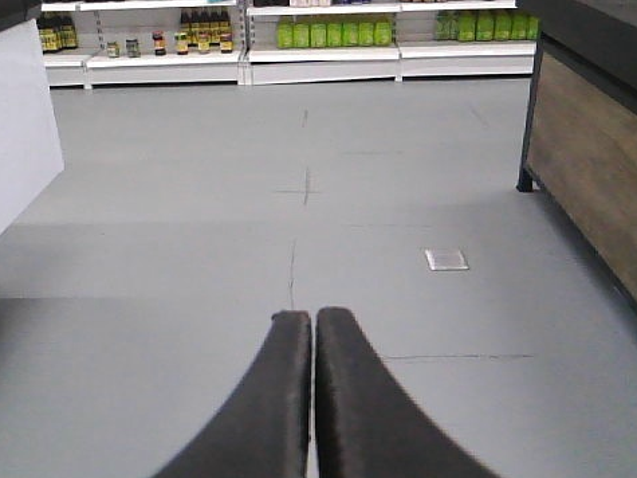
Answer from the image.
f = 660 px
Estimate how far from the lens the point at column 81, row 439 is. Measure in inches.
56.0 in, roughly.
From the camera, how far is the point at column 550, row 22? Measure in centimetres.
It's 189.9 cm away.
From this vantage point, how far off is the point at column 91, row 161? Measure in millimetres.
Roughly 2849 mm from the viewpoint.
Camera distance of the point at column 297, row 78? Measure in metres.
3.891 m or so.
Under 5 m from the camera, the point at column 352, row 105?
yes
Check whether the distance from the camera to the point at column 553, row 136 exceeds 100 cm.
yes
